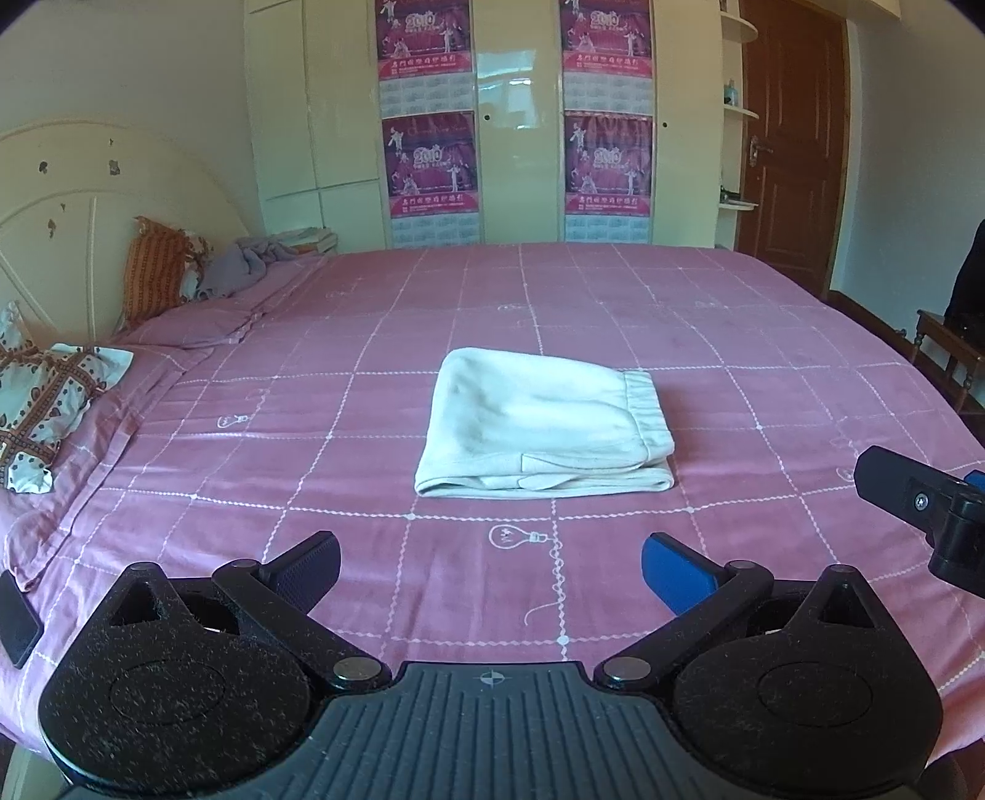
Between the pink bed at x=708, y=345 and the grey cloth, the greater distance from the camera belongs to the grey cloth.
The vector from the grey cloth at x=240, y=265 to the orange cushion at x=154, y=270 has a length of 279 mm.
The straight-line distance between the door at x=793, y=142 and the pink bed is 2328 mm.
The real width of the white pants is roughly 280 mm.
